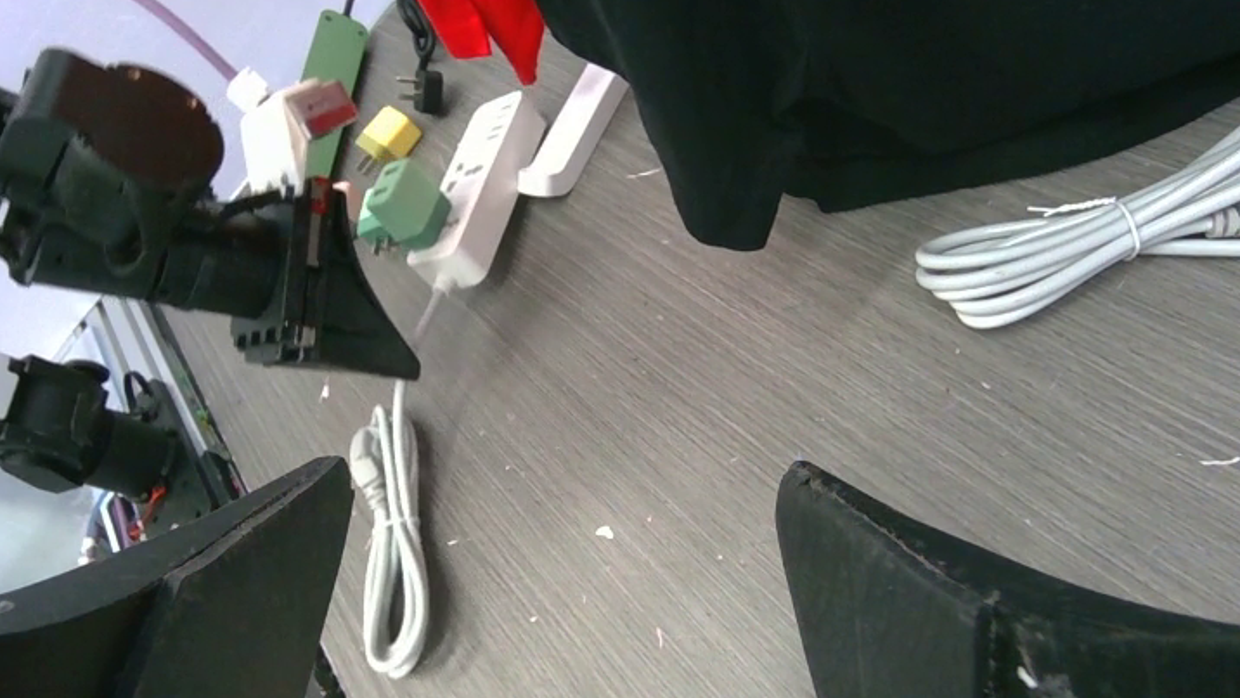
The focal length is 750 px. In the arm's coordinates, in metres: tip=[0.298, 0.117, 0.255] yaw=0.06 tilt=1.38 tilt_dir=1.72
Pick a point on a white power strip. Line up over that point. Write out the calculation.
White power strip: at (508, 125)
Going straight down, the gripper lands at: (810, 645)
Offset right in the image: about -0.145 m
Offset up in the image: about 0.354 m
Image right, in the arm's axes = (cos(yaw), sin(yaw)) = (cos(0.06), sin(0.06)) = (0.998, 0.060)
Image up, in the arm's axes = (-sin(yaw), cos(yaw)) = (-0.060, 0.998)
Move = offset right * image right + offset up * image up = -0.145 * (0.998, 0.060) + 0.354 * (-0.060, 0.998) = (-0.166, 0.345) m
New position = tip + move = (0.298, 0.117) + (-0.166, 0.345) = (0.132, 0.462) m
Length of the move = sqrt((-0.166)^2 + 0.345^2) = 0.383 m
Lined up to begin with (within 0.02 m)? 0.383 >= 0.02, so no
